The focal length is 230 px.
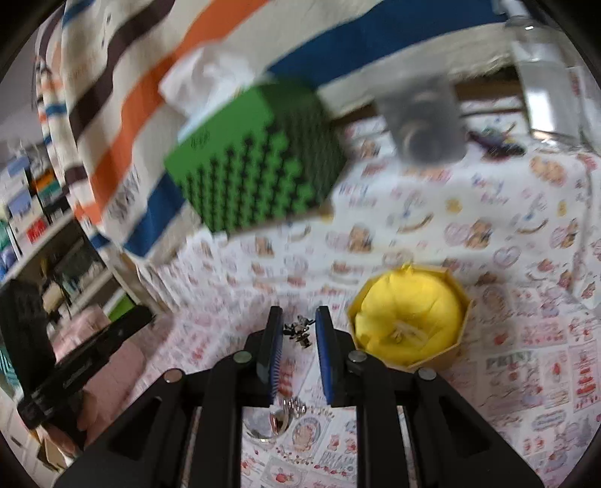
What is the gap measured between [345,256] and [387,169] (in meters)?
0.110

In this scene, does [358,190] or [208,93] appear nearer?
[358,190]

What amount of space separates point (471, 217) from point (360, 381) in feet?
0.619

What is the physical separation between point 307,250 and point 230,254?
13.5 centimetres

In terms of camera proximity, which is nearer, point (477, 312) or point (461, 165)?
point (461, 165)

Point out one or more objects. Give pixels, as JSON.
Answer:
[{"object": "pale ring", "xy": [404, 332]}]

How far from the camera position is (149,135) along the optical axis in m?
0.261

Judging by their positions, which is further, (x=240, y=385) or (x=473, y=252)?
(x=473, y=252)

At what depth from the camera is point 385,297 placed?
23.3 centimetres

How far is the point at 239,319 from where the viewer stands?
1.170ft

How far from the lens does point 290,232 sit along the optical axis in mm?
273

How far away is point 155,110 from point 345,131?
11.07 inches

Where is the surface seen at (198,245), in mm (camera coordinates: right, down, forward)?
(-179, -15, 382)

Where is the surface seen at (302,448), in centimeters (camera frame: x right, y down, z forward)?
(0.3, 17.8, 15.5)

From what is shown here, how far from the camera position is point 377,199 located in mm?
205

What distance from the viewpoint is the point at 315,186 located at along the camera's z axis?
209mm

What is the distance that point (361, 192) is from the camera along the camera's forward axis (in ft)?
0.685

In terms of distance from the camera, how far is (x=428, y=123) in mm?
153
